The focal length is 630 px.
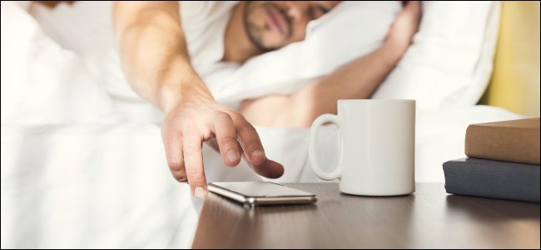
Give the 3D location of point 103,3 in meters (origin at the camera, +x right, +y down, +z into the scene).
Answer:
(-0.48, -0.35, 1.81)

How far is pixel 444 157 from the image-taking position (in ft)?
3.17

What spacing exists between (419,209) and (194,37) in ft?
4.37

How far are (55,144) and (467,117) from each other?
696 mm

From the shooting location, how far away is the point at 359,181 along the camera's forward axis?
2.01 feet

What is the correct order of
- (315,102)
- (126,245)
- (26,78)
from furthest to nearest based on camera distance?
(315,102) → (26,78) → (126,245)

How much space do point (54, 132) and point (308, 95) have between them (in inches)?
30.5

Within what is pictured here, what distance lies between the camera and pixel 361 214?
504mm

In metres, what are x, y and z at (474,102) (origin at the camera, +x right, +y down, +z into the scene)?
(0.51, -0.06, 1.56)

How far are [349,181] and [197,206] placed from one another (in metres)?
0.35

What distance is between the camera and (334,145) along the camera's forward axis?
1.05m

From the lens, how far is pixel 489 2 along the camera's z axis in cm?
160

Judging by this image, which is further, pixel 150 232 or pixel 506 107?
pixel 506 107

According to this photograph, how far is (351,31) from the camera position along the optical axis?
1.68 meters

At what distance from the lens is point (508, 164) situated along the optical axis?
54 centimetres

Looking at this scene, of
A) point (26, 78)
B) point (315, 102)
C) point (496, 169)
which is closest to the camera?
point (496, 169)

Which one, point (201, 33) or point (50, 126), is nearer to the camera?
point (50, 126)

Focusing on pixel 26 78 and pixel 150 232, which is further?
pixel 26 78

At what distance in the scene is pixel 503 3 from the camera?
1.64m

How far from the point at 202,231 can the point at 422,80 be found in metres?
1.18

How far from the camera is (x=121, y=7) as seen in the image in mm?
1649

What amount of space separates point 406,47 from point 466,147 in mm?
1104

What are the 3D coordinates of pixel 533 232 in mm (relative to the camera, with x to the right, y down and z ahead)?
(181, 74, 435)
